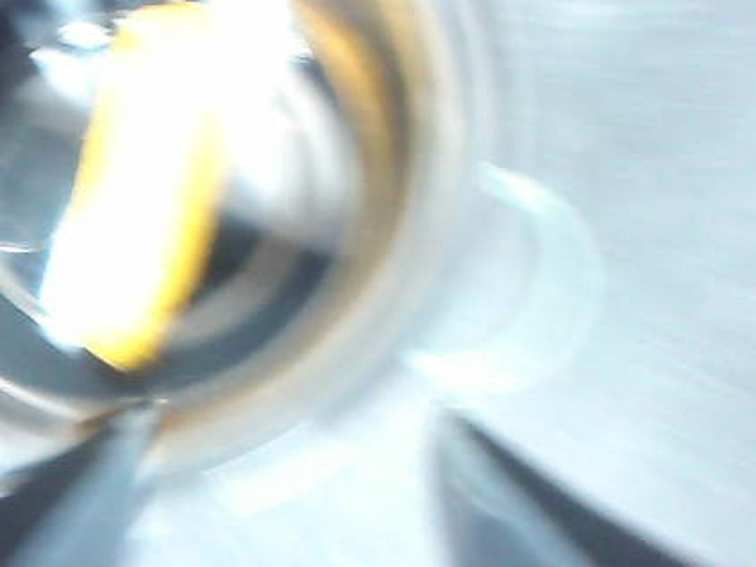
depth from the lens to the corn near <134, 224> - 30 cm.
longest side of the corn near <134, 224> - 14 cm.
